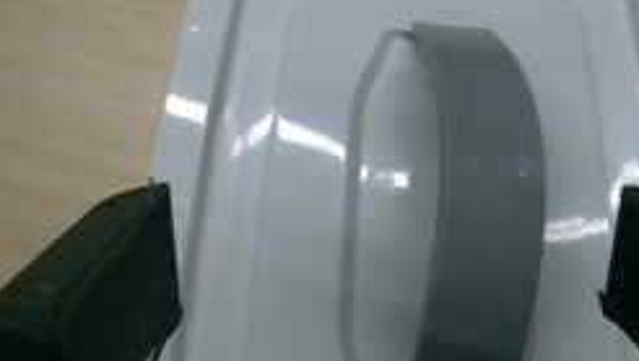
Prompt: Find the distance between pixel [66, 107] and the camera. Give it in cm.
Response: Roughly 19.6 cm.

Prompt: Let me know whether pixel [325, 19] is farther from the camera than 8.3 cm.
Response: Yes.

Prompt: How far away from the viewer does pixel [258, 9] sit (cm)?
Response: Roughly 20.5 cm.

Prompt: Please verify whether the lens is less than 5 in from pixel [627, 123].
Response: No.

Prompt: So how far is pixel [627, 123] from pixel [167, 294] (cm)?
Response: Roughly 15.6 cm.

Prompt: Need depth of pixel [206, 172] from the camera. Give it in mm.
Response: Roughly 181 mm.

